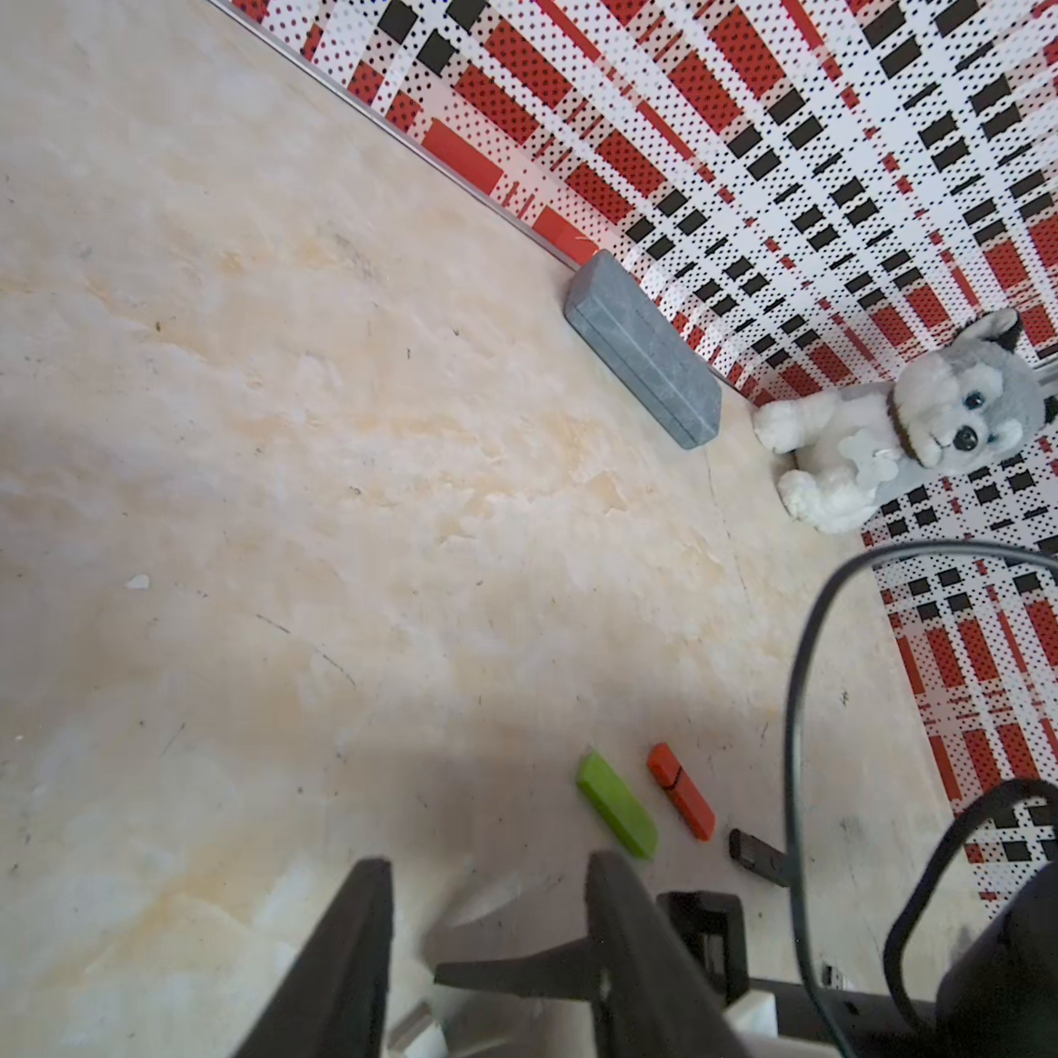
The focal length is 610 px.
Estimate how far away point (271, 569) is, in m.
0.247
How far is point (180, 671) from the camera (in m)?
0.213
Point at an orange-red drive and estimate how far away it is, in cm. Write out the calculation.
Location: (662, 763)
Opposite edges: (652, 749), (712, 836)
Apparent size = √((712 − 652)² + (836 − 749)²) = 106 px
Physical size ≈ 6.0 cm
Distance = focal length × physical size ÷ apparent size = 610 × 6.0 ÷ 106 = 34.5 cm
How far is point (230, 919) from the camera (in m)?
0.196
